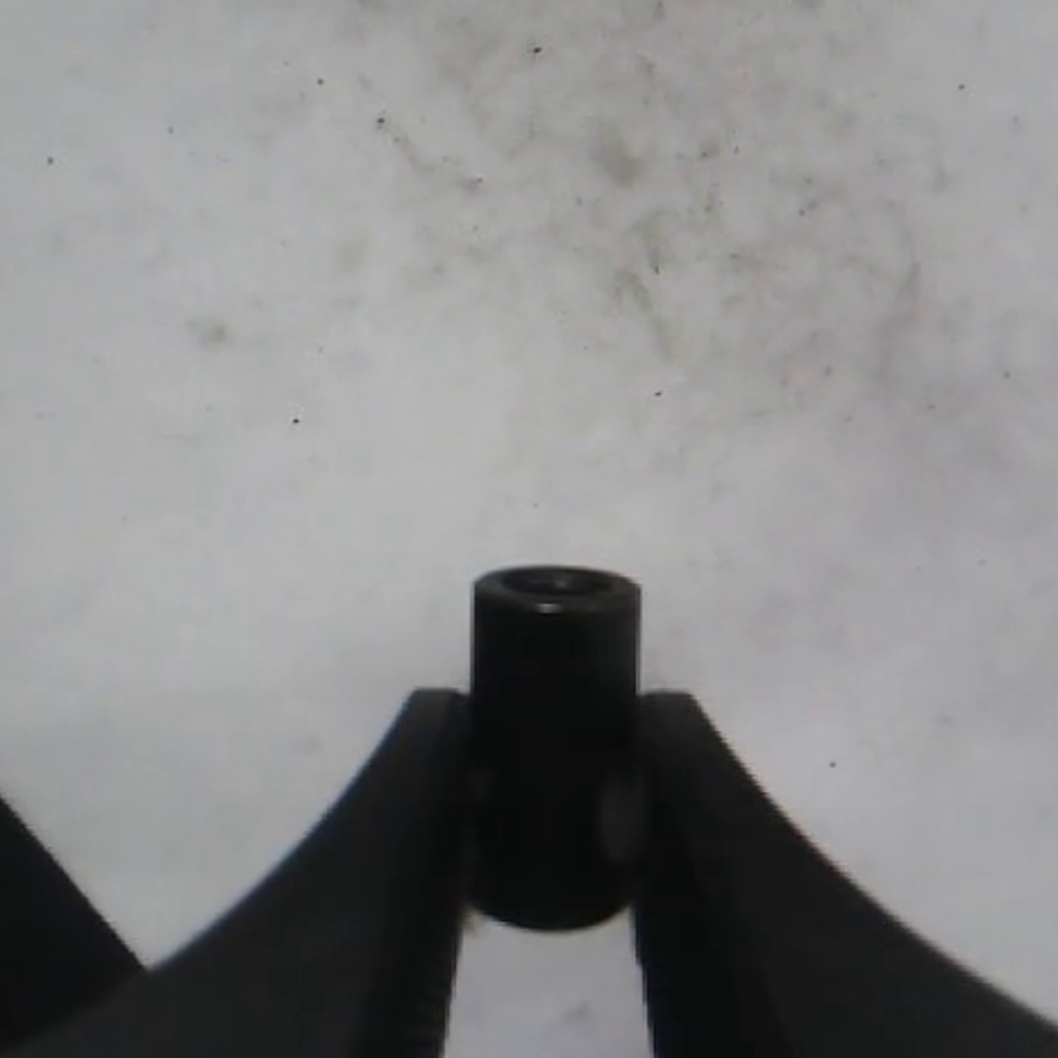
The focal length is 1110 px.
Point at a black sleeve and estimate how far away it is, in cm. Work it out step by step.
Position in the image: (552, 652)
Endpoints: (553, 566), (557, 929)
Span in the image = sqrt((557 - 553)^2 + (929 - 566)^2) = 363 px
Physical span ≈ 3.6 cm
Depth = focal length * physical span / span in the image = 1110 * 3.6 / 363 = 11.0 cm
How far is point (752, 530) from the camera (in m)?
0.346
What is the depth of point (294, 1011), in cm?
6.3
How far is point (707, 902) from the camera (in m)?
0.080
